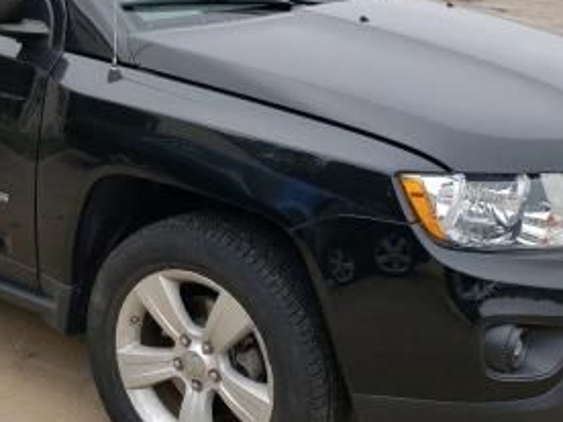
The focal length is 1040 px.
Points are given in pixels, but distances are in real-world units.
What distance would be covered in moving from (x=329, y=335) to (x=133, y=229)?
741mm

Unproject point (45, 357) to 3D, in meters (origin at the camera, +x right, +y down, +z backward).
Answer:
(-0.84, 0.52, -3.68)

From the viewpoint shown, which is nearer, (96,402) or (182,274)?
(182,274)

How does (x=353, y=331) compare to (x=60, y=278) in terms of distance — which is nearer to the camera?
(x=353, y=331)

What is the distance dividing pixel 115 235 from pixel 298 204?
737mm

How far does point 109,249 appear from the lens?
121 inches

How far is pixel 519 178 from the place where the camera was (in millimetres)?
2521

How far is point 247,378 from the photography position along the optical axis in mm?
2789

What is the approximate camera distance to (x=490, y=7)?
47.4ft

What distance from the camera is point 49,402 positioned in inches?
133

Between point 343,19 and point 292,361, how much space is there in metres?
1.17

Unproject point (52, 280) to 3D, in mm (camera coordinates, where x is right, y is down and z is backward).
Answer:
(-686, 209, -3090)

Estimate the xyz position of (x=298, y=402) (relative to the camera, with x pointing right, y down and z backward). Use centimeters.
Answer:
(4, 47, -265)

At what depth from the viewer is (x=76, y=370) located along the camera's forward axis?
3610 mm

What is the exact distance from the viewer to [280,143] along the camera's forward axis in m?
2.58

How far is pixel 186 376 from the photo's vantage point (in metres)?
2.86

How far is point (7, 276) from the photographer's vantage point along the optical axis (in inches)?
127

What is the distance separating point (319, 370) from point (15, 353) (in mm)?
1486

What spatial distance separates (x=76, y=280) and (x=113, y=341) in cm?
23

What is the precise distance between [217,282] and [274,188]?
0.31m
